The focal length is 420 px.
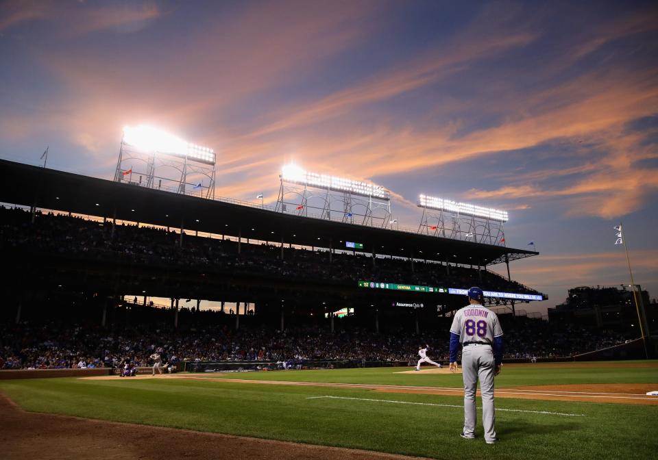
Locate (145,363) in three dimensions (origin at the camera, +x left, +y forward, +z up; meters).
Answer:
(13.91, 32.03, -10.11)

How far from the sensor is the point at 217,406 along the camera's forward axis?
994 cm

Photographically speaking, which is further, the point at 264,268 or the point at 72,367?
the point at 264,268

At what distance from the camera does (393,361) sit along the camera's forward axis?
132 ft

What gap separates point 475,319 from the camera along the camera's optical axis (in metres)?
6.18

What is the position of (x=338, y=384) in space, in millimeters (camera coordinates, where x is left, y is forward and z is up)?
(-378, 17250, -6315)

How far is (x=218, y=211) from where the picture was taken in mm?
47750

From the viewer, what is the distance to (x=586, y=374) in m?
20.8

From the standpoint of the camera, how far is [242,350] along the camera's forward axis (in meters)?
39.9

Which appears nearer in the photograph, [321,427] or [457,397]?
[321,427]

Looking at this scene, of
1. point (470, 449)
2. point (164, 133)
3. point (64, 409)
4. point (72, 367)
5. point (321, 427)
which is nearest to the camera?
point (470, 449)

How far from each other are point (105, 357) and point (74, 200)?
2011 cm

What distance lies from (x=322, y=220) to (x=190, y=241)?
15718 mm

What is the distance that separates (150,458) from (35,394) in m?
11.6

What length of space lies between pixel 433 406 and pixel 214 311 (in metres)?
43.0

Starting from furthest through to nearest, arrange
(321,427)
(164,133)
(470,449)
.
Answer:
(164,133)
(321,427)
(470,449)

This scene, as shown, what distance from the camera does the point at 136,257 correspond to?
132 feet

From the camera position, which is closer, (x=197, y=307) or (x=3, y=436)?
(x=3, y=436)

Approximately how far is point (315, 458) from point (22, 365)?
29913mm

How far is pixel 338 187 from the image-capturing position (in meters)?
55.8

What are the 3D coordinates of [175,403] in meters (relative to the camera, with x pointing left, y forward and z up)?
(3.92, 10.80, -4.45)

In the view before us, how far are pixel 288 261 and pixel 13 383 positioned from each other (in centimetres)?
3366

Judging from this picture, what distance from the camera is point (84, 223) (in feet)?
145
